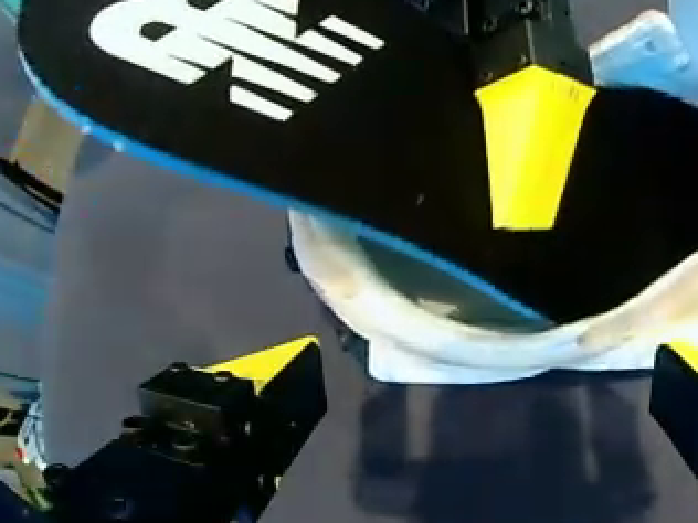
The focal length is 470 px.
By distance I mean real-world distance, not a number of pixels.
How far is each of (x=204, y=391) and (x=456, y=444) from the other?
148 mm

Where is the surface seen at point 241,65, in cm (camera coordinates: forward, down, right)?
(7.7, -3.3, -2.1)

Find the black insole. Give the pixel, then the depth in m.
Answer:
(328, 111), 0.085 m

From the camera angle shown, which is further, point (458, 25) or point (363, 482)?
point (363, 482)

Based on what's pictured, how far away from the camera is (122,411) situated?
0.865 feet

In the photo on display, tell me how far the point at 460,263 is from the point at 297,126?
0.045 m

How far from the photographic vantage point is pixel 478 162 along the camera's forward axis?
0.104m

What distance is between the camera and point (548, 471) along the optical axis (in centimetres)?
18.2

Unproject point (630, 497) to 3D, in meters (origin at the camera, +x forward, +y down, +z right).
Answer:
(0.166, 0.116, 0.116)

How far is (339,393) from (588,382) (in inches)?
4.59

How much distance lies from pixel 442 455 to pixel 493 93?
16.4cm

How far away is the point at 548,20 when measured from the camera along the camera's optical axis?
93 mm

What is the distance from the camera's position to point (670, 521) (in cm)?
15.5

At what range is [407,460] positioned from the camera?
20.5cm

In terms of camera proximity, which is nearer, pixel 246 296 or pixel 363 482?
pixel 363 482

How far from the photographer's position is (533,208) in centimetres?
10.6

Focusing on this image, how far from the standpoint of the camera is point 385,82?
9.2cm

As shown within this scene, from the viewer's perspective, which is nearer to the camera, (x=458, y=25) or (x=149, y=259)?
(x=458, y=25)
